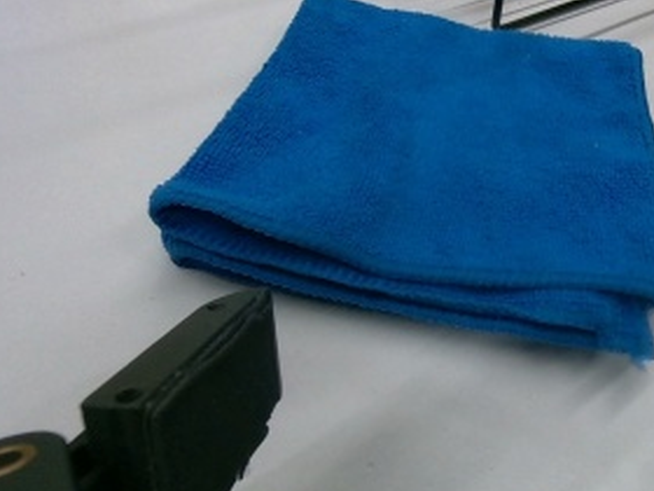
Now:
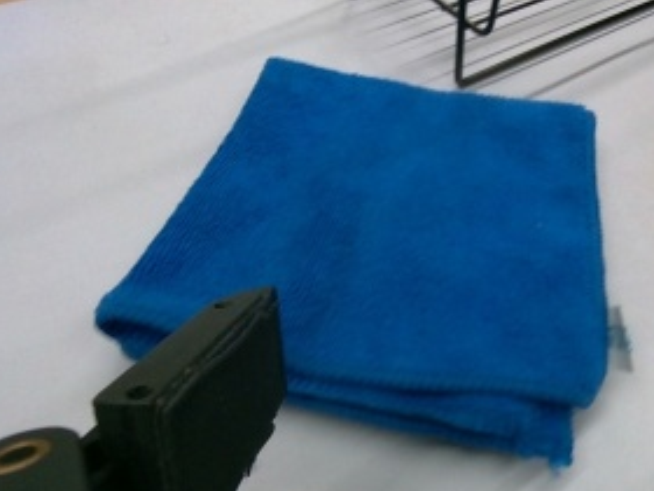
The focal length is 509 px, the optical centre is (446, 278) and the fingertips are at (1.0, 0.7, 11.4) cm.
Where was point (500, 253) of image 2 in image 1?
[560, 168]
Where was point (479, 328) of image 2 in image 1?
[549, 231]
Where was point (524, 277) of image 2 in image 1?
[586, 189]
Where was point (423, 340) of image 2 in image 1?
[492, 242]
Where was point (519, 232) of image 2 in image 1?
[577, 151]
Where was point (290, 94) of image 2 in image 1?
[334, 23]
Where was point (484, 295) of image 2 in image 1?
[549, 204]
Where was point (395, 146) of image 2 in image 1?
[444, 73]
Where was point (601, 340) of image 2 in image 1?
out of view
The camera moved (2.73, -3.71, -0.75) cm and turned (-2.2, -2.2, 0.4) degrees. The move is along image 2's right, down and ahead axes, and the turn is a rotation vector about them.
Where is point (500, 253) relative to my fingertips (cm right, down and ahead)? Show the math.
Same point in image 1: (560, 168)
Lens distortion: small
Corrected for the turn = (560, 168) rotated by (2.2, 2.2, -0.4) degrees = (581, 145)
Disparity in y = 145 - 253 = -108 px
Pixels from centre = 145 - 278 = -133 px
Depth = (focal length * move down - pixels from centre * move ahead) / disparity = (509 * (-3.71) - (-133) * (-0.75)) / (-108) = (-1888.39 - 99.75) / (-108) = -1988.14 / (-108) = 18.4 cm
Right of the camera = (x - centre x) * depth / focal length = (500 - 446) * 18.4 / 509 = 2.0 cm
Down from the camera = (y - centre y) * depth / focal length = (253 - 278) * 18.4 / 509 = -0.9 cm
Offset = (right, down, depth) - fingertips = (2.0, -0.9, 18.4) - (1.0, 0.7, 11.4) = (1.0, -1.6, 7.0) cm
Between the fingers? no
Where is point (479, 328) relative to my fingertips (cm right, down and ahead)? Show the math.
Same point in image 1: (549, 231)
Lens distortion: small
Corrected for the turn = (549, 231) rotated by (2.2, 2.2, -0.4) degrees = (570, 210)
Disparity in y = 210 - 328 = -118 px
Pixels from centre = 210 - 278 = -68 px
Depth = (focal length * move down - pixels from centre * move ahead) / disparity = (509 * (-3.71) - (-68) * (-0.75)) / (-118) = (-1888.39 - 51) / (-118) = -1939.39 / (-118) = 16.4 cm
Right of the camera = (x - centre x) * depth / focal length = (479 - 446) * 16.4 / 509 = 1.1 cm
Down from the camera = (y - centre y) * depth / focal length = (328 - 278) * 16.4 / 509 = 1.6 cm
Offset = (right, down, depth) - fingertips = (1.1, 1.6, 16.4) - (1.0, 0.7, 11.4) = (0.1, 0.9, 5.0) cm
Between the fingers? no
